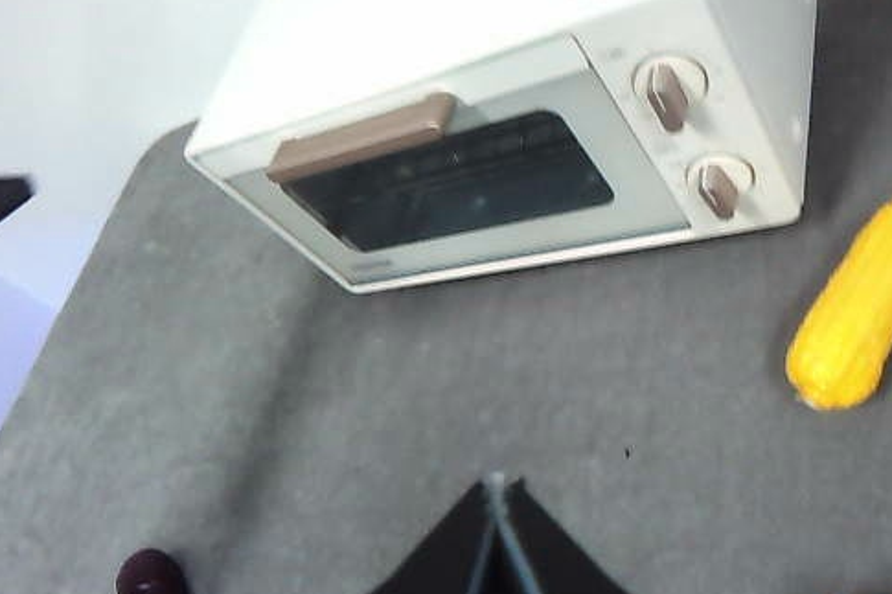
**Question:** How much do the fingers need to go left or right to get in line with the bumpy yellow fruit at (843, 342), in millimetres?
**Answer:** 171 millimetres right.

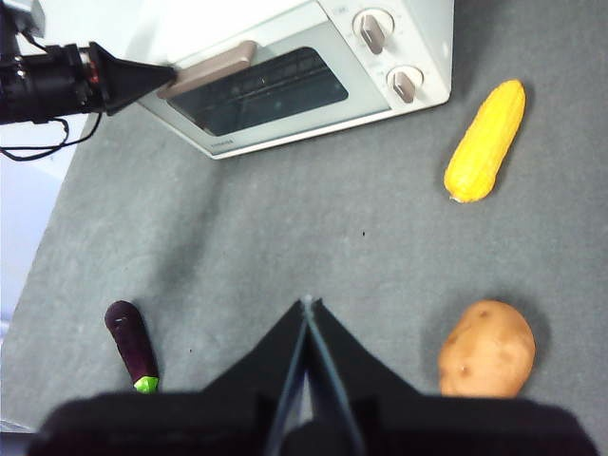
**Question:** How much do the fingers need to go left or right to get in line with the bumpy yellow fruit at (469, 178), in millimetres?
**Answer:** 149 millimetres right.

